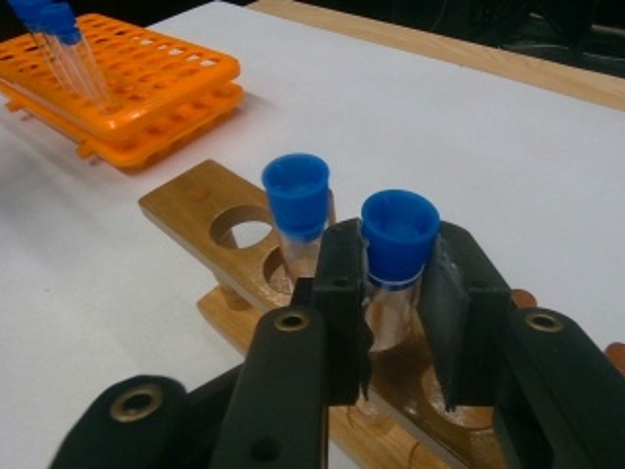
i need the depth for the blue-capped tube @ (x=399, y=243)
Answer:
~3.2in.
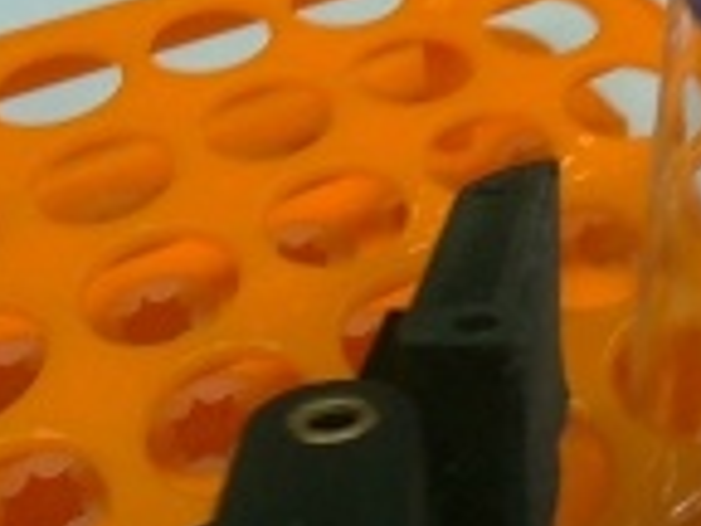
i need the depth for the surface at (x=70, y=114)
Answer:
~6.8in.
